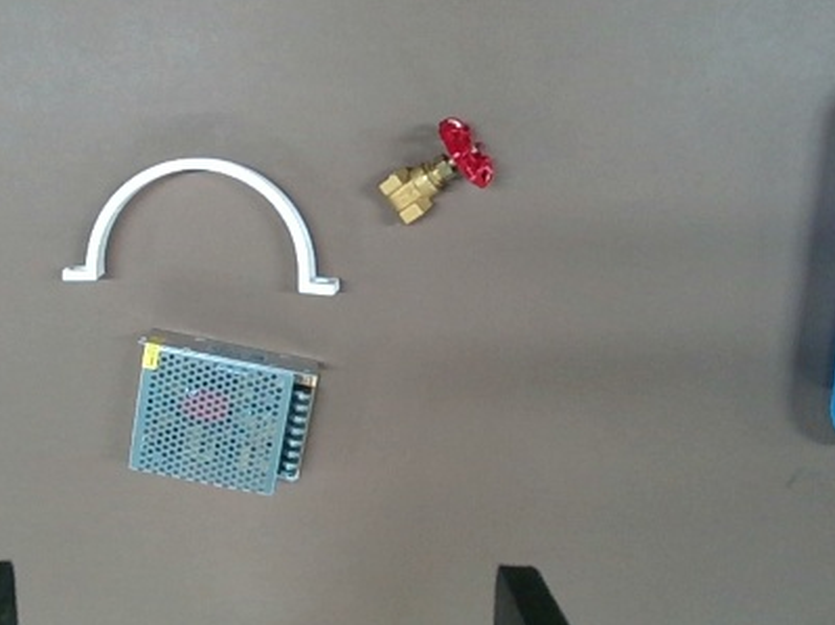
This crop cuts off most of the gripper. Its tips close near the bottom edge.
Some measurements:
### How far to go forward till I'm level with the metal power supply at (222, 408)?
418 millimeters

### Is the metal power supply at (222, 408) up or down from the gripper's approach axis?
Down

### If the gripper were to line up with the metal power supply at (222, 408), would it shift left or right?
Left

